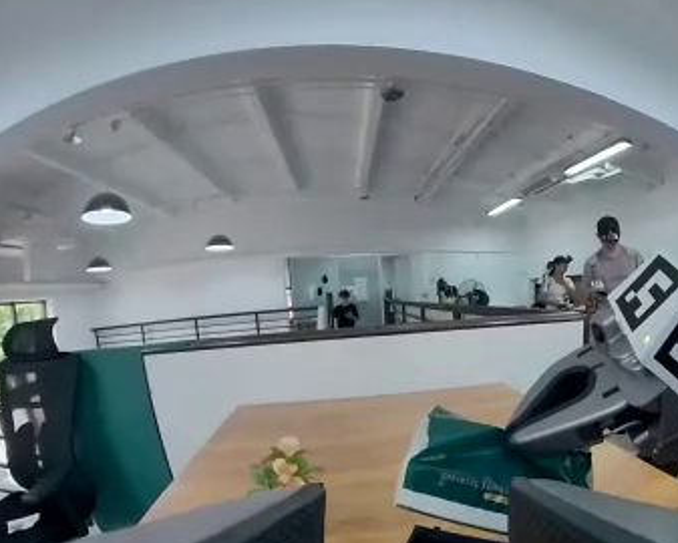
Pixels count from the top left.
<question>Distance between the point at (x=210, y=371) and the point at (x=226, y=274) please
[inches] Round it.</question>
<answer>216 inches</answer>
<question>Depth of the point at (x=226, y=274) from the viewer, in inches? Round it.</question>
<answer>247 inches</answer>
<question>Tell me the distance from the camera to the point at (x=147, y=294). [inches] Round it.</question>
<answer>245 inches</answer>
<question>I'm trying to figure out if the point at (x=170, y=240) or the point at (x=377, y=350) is closer to the camera. Which?</question>
<answer>The point at (x=377, y=350)</answer>
<question>Which of the point at (x=427, y=495) and the point at (x=210, y=371) is at the front, depth-wise?</question>
<answer>The point at (x=427, y=495)</answer>
<question>How far away does the point at (x=232, y=397) sit from the point where this was shot, in inches? Round it.</question>
<answer>42 inches</answer>
